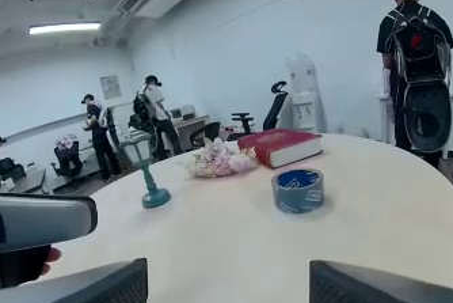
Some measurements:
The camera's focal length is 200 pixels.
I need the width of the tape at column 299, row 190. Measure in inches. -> 3.3 in wide.
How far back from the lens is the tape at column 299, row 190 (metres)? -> Estimated at 0.316 m.
